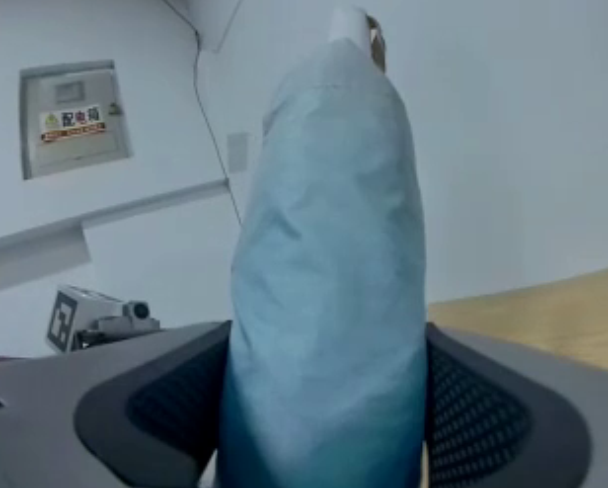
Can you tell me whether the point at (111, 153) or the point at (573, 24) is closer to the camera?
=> The point at (573, 24).
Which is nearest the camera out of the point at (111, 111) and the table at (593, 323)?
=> The table at (593, 323).
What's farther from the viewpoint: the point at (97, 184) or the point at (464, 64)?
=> The point at (97, 184).
